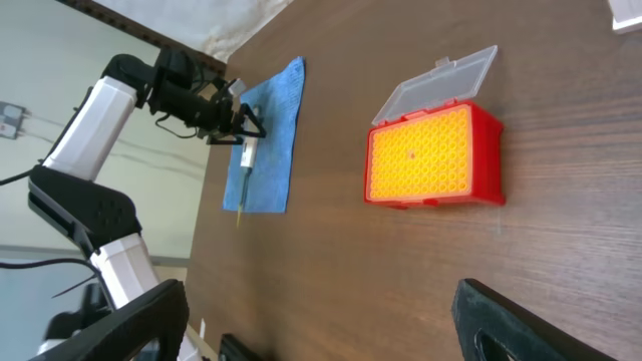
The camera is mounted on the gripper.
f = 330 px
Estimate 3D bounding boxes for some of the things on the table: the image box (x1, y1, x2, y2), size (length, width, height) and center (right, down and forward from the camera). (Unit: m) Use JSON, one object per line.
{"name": "red pipette tip box", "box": [364, 46, 506, 209], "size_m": [0.166, 0.126, 0.060], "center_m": [0.112, -0.049, 0.339]}

